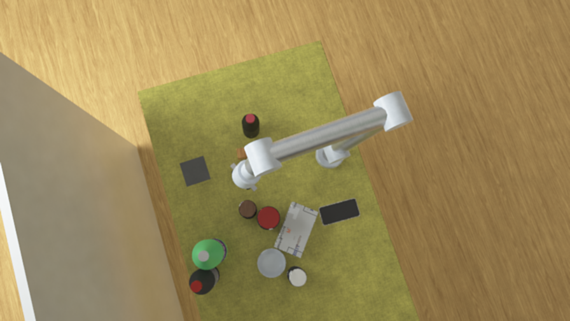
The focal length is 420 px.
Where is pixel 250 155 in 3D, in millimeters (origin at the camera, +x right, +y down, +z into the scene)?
(-93, -13, 1124)

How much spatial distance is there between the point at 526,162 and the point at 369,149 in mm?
905

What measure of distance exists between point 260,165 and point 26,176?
0.570 metres

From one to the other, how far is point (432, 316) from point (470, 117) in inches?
44.37

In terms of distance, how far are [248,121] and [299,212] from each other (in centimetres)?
35.8

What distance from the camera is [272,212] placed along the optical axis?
4.483ft

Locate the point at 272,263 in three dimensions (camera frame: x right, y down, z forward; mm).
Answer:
(-44, 364, 1481)

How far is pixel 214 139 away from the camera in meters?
1.547

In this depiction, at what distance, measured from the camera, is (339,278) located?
4.888 feet

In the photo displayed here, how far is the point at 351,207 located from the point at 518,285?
1368 millimetres

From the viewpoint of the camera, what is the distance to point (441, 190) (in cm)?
234.1

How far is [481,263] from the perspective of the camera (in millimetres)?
2286

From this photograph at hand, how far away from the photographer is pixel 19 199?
95.6cm

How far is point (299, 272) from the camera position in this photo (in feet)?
4.515

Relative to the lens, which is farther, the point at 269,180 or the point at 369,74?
the point at 369,74

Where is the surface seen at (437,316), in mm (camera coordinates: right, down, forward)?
(810, 827, 2224)

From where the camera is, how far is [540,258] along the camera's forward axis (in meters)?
2.309

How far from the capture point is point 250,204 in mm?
1389

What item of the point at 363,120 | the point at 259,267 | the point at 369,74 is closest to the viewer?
the point at 363,120

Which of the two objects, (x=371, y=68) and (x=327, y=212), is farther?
(x=371, y=68)

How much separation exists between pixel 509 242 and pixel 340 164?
137.5 centimetres

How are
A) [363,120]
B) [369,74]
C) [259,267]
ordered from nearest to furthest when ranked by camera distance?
[363,120], [259,267], [369,74]
